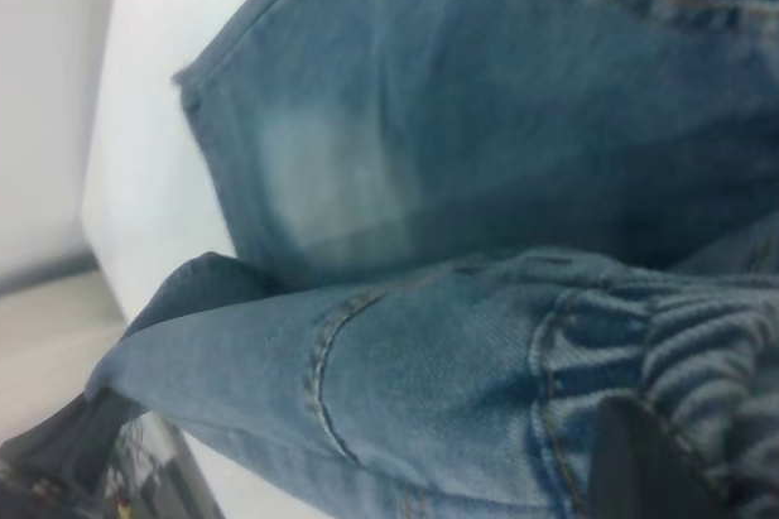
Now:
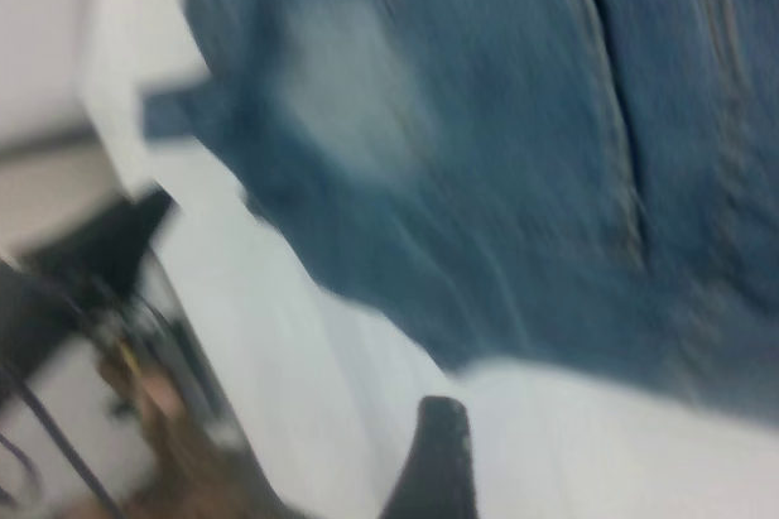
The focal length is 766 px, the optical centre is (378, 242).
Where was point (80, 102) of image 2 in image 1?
[80, 229]
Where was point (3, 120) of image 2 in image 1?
[6, 250]
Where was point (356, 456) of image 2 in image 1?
out of view
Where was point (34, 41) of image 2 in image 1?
[40, 170]
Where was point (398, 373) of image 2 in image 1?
hidden
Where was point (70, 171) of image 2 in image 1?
[69, 297]
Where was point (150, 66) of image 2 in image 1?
[150, 181]
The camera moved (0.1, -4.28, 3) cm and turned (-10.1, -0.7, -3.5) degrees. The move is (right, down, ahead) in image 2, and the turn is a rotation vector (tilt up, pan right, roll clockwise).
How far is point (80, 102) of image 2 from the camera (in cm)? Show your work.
Match in image 1: (80, 229)
Lens distortion: small
With the camera's turn undone = (80, 229) rotated by (10.1, 0.7, 3.5) degrees = (90, 74)
Parallax in y = 74 - 102 = -28 px
Pixels from centre = 74 - 242 = -168 px
Depth = (focal length × move down - pixels from centre × move ahead) / parallax = (766 × (-4.28) - (-168) × 3) / (-28) = (-3278.48 - (-504)) / (-28) = -2774.48 / (-28) = 99.1 cm
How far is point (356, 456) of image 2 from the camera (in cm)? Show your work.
Match in image 1: out of view, so can't triangulate
Depth by eye ≈ 61.2 cm
